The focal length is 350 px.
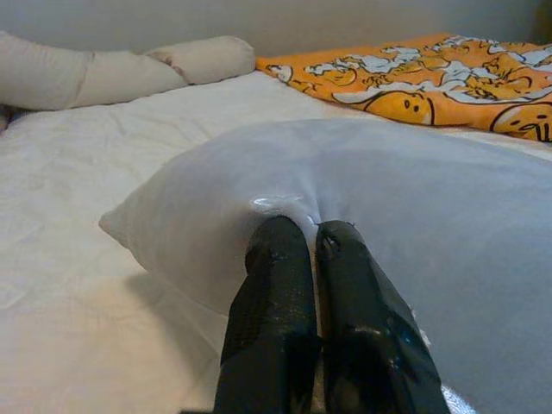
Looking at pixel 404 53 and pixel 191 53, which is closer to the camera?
pixel 191 53

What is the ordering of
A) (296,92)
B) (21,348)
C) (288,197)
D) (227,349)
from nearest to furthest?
1. (227,349)
2. (288,197)
3. (21,348)
4. (296,92)

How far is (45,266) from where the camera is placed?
408 mm

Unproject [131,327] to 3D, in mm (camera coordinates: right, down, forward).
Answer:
(-135, 111, 331)

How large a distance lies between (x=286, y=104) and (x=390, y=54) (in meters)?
0.522

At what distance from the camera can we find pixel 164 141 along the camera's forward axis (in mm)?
696

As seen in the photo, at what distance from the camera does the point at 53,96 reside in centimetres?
86.7

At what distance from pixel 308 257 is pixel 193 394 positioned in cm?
24.8

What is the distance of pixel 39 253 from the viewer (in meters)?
0.431

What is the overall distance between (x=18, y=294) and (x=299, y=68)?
87.1 cm

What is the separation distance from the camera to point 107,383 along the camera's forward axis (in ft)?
0.938

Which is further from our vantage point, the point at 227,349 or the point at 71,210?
the point at 71,210

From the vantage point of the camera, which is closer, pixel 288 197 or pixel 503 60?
pixel 288 197

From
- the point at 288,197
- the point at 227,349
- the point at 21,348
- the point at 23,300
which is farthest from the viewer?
the point at 23,300

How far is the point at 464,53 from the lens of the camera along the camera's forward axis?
1090 millimetres

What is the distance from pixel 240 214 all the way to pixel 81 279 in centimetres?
35.8

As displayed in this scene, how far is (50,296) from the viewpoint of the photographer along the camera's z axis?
0.369m

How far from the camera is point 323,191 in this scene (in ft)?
0.380

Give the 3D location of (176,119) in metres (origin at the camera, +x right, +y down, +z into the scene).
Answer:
(-0.224, -0.200, 0.790)

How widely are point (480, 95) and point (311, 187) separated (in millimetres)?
738

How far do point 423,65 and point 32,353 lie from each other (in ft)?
3.546

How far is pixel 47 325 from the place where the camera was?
0.337m

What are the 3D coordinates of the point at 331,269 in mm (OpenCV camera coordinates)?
(11, 13, 73)
